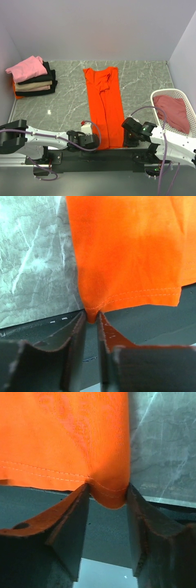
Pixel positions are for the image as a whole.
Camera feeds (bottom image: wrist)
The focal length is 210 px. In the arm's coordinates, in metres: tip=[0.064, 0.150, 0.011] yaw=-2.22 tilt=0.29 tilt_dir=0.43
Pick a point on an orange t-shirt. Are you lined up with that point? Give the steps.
Orange t-shirt: at (47, 402)
Going straight down, the gripper lands at: (106, 489)
Offset right in the image ≈ -0.032 m
Offset up in the image ≈ 0.062 m
Image right, in the arm's axes = (cos(yaw), sin(yaw)) = (cos(-2.22), sin(-2.22)) = (-0.605, -0.797)
Image up, in the arm's axes = (-sin(yaw), cos(yaw)) = (0.797, -0.605)
Move = offset right · image right + offset up · image up = -0.032 · (-0.605, -0.797) + 0.062 · (0.797, -0.605) = (0.069, -0.012) m
Goal = tip + move = (0.064, 0.150) + (0.069, -0.012) = (0.133, 0.138) m
Distance to move = √(0.069² + (-0.012)²) = 0.070 m
Lined up (within 0.02 m)? 0.070 ≥ 0.02, so no
